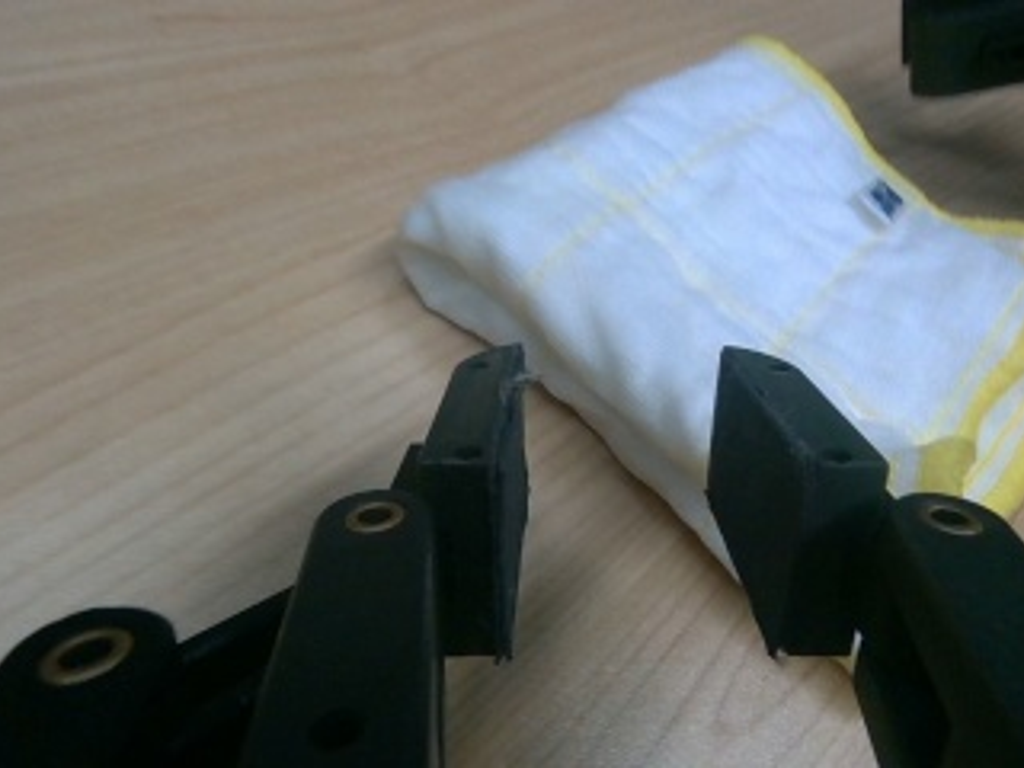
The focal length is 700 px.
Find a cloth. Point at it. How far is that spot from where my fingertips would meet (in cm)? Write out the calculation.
Where the fingertips would meet: pixel (616, 430), depth ≈ 11.4 cm
Cloth: pixel (705, 225), depth ≈ 16.1 cm
Ahead = object depth - fingertip depth = 16.1 - 11.4 = 4.7 cm
Right of the fingertips ≈ 2.5 cm
Down from the fingertips ≈ -4.4 cm
Straight-line distance = √(ahead² + right² + down²) = √(4.7² + 2.5² + (-4.4)²) = 6.9 cm
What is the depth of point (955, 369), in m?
0.154
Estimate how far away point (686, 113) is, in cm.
18.0
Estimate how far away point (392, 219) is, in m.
0.171
